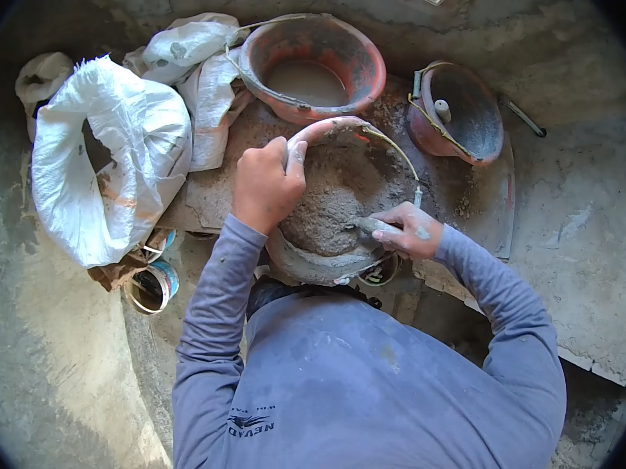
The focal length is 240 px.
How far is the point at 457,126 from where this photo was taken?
0.593 metres

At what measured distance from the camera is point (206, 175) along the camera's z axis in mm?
544

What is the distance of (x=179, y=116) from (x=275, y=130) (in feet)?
0.877

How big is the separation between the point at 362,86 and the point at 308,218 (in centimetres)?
32.8

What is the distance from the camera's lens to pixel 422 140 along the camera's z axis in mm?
561

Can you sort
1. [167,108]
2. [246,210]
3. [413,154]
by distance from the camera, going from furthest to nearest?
1. [413,154]
2. [167,108]
3. [246,210]

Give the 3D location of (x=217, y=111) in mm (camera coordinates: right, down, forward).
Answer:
(-194, -255, 424)

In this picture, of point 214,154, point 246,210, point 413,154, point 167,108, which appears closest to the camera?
point 246,210

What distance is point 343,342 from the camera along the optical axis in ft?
1.108

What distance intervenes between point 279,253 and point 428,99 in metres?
0.449

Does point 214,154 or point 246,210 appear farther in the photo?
point 214,154

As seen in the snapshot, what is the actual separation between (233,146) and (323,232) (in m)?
0.320

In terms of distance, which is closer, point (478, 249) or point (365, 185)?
point (478, 249)

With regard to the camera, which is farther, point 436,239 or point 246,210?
point 436,239

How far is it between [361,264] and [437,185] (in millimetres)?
400

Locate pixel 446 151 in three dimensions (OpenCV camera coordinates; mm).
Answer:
(339, -212, 520)

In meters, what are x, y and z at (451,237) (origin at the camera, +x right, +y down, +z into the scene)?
(0.216, 0.004, 0.333)

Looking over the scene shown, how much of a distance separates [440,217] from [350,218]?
0.383 meters

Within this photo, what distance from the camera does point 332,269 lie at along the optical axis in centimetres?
43.8

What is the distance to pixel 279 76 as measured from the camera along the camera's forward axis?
0.492 m

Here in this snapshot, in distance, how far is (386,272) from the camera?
1.332m

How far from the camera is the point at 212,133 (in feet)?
1.464

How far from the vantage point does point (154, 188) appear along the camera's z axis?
335mm
